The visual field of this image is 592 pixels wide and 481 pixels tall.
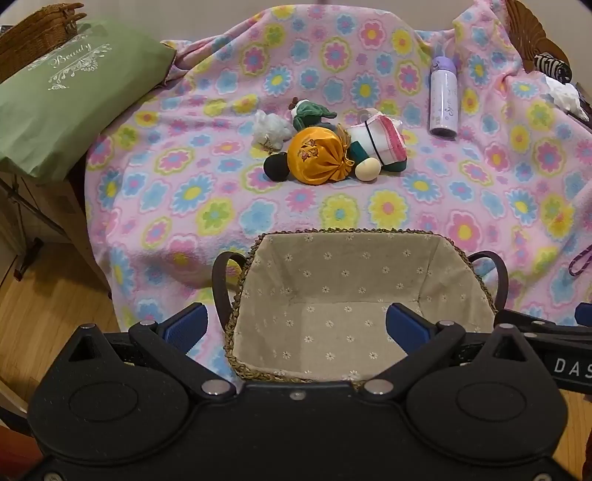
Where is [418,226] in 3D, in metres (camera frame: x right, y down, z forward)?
(0.153, -0.019, 0.329)

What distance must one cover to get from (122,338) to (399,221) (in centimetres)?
32.1

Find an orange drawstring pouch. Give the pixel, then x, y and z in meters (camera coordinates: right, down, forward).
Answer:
(317, 155), at (0.024, -0.112, 0.351)

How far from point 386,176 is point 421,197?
2.72 inches

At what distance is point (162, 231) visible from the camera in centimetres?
33.6

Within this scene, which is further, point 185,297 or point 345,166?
point 345,166

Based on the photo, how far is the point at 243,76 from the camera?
0.53m

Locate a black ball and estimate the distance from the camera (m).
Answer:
(276, 167), 0.377 m

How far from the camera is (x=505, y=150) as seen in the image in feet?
1.30

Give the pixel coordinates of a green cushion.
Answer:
(55, 104)

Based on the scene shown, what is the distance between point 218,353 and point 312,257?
15.4 cm

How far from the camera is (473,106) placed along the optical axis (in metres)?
0.47

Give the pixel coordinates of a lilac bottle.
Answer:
(443, 96)

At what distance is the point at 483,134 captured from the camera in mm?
446

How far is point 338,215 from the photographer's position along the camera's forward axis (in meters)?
0.34

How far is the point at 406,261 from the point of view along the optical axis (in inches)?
12.60

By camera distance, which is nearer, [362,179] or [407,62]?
[362,179]

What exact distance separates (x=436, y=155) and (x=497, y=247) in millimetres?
222

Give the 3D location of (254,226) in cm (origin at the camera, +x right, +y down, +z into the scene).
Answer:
(-5.3, -1.8, 33.3)

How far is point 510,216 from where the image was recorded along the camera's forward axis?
0.33 meters

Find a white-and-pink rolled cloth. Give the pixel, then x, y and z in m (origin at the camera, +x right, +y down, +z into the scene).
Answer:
(377, 143), at (0.113, -0.141, 0.370)

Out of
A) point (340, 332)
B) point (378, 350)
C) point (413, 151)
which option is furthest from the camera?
point (413, 151)

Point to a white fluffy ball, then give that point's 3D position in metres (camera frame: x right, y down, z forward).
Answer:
(270,128), at (-0.047, -0.185, 0.425)
